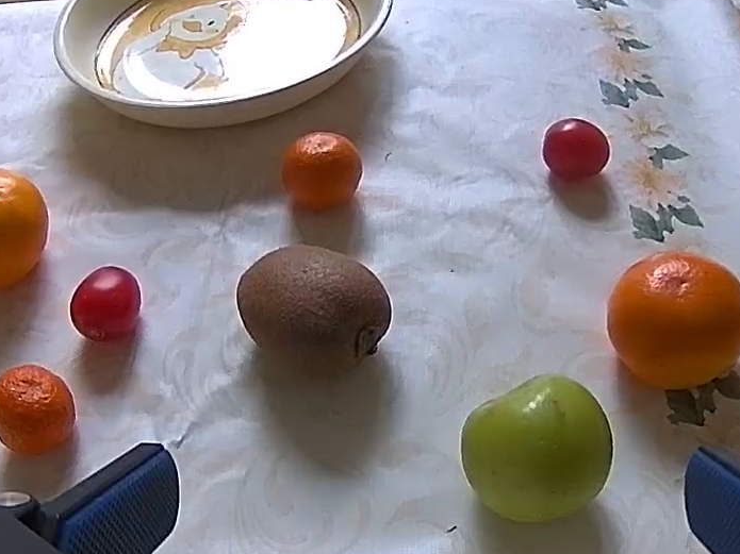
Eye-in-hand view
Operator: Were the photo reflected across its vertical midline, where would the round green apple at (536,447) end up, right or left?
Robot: Left
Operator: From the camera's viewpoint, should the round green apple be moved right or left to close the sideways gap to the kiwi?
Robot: Left
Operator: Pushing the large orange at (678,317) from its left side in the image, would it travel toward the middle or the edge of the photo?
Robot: The edge
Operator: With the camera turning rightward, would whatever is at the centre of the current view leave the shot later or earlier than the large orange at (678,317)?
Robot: Earlier
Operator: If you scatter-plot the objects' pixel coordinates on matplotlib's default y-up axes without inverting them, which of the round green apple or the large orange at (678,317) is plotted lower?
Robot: The large orange
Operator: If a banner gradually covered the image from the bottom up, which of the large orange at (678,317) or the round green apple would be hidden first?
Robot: The round green apple
